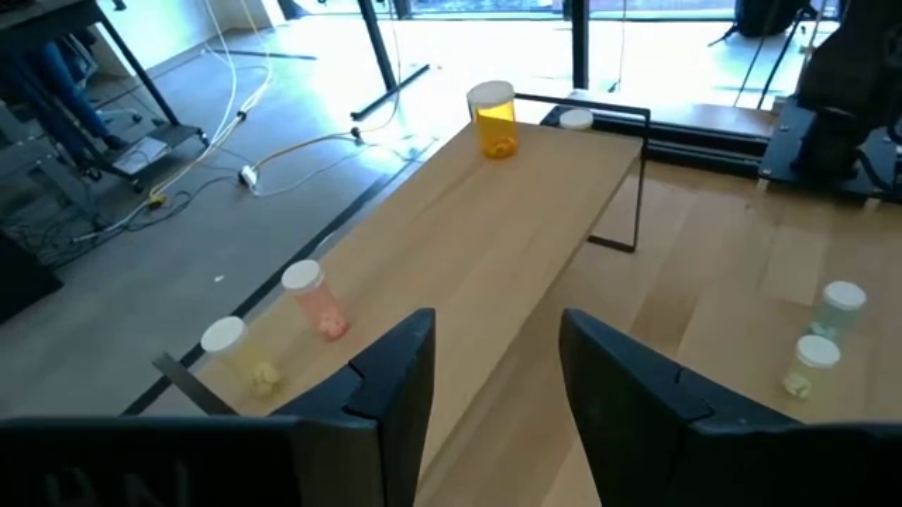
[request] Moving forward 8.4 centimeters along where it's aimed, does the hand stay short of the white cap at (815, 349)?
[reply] yep
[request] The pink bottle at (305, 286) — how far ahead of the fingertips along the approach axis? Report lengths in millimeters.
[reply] 183 millimeters
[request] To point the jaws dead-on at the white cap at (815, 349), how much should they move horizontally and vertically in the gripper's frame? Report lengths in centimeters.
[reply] right 26.9 centimeters, down 13.1 centimeters
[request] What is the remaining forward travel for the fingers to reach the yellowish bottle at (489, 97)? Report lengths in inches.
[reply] 14.6 inches
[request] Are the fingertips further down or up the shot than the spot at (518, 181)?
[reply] down
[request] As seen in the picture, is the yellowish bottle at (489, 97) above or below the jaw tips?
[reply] above
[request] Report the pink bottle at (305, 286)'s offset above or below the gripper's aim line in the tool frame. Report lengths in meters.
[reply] down 0.066 meters
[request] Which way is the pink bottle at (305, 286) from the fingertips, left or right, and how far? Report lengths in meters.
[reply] left 0.111 meters
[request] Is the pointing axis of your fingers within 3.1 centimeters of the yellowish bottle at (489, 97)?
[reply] nope
